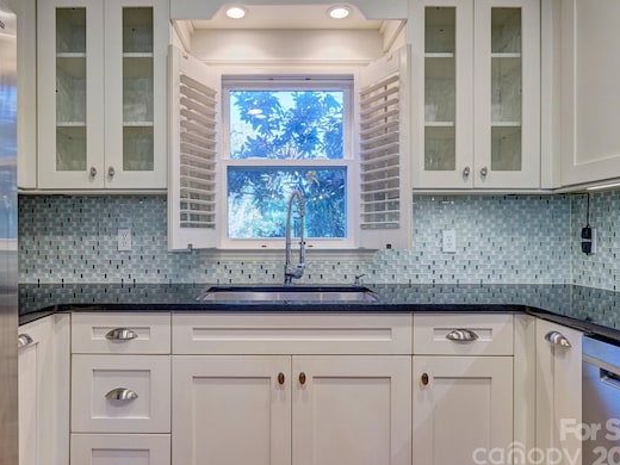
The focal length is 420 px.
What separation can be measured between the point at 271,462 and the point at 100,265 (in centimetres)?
129

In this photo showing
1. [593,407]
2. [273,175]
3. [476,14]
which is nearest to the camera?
[593,407]

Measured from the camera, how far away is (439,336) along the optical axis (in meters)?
1.59

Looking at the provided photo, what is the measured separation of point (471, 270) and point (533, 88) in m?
0.89

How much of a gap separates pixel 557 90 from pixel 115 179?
200 centimetres

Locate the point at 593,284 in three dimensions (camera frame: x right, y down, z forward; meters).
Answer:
(1.36, 0.25, 2.04)

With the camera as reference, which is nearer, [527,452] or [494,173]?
[527,452]

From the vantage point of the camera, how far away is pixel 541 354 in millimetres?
1530

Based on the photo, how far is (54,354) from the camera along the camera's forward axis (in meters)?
1.56

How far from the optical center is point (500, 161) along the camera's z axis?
6.33ft

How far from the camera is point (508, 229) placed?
217 centimetres

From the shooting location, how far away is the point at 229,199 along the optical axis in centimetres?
223

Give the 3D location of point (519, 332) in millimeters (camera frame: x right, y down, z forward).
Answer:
(789, 376, 1595)

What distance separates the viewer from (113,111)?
1.85 m

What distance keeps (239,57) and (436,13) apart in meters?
0.97

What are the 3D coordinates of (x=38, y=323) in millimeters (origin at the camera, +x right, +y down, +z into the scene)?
(-958, 322, 1458)

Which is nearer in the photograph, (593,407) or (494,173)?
(593,407)

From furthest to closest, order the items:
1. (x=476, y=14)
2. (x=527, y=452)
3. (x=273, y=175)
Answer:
(x=273, y=175), (x=476, y=14), (x=527, y=452)

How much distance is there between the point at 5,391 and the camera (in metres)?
1.03

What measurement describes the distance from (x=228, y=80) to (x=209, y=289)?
1.10 metres

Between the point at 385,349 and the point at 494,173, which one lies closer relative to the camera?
the point at 385,349

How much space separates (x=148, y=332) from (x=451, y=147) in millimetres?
1514

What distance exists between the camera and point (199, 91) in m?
1.94
